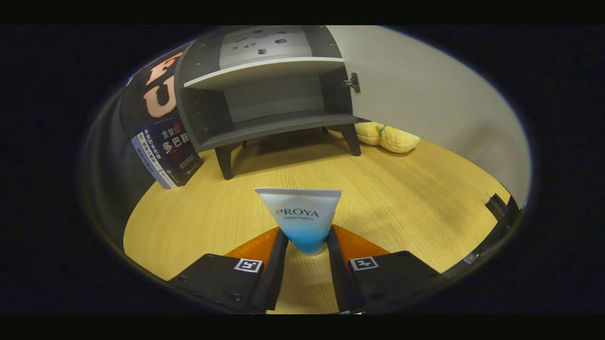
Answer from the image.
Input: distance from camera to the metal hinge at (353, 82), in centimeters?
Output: I'd estimate 27.7cm.
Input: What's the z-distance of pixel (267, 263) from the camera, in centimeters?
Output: It's roughly 8.4cm from the lens.
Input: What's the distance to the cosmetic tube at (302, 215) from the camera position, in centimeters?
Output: I'd say 10.1cm.
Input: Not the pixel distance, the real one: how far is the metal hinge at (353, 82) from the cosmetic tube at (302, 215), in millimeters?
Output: Estimated: 343mm.
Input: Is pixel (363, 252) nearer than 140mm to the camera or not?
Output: yes
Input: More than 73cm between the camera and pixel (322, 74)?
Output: no
